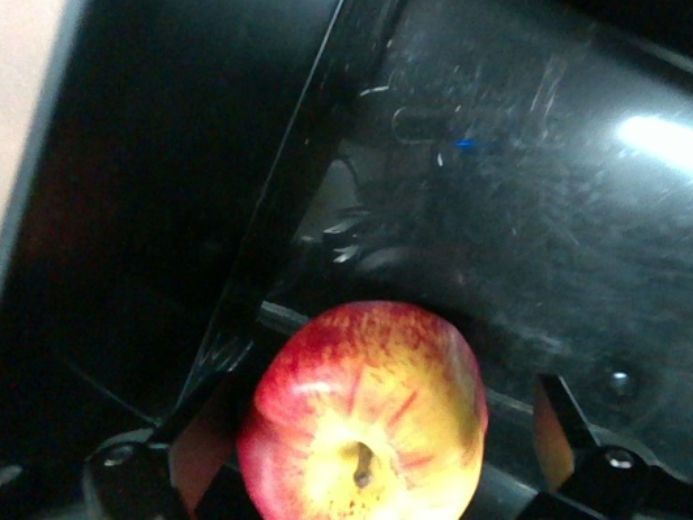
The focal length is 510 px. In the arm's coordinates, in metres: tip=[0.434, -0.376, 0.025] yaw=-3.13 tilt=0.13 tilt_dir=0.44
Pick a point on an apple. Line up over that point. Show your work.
Apple: pixel (364, 425)
Going straight down, the gripper lands at: (384, 403)
Error right in the picture ≈ 0.001 m
Error up in the picture ≈ 0.013 m (measured in the arm's xy plane; from this camera angle, the point appears below the landing spot)
Picture right, in the arm's axes = (cos(yaw), sin(yaw)) = (cos(-3.13), sin(-3.13)) = (-1.000, -0.012)
Picture up, in the arm's axes = (-sin(yaw), cos(yaw)) = (0.012, -1.000)
Move = error right · picture right + error up · picture up = 0.001 · (-1.000, -0.012) + 0.013 · (0.012, -1.000) = (-0.001, -0.013) m
Goal = tip + move = (0.434, -0.376) + (-0.001, -0.013) = (0.433, -0.389) m
Distance to move = √((-0.001)² + (-0.013)²) = 0.013 m
Lined up to begin with (within 0.02 m)? 0.013 < 0.02, so yes
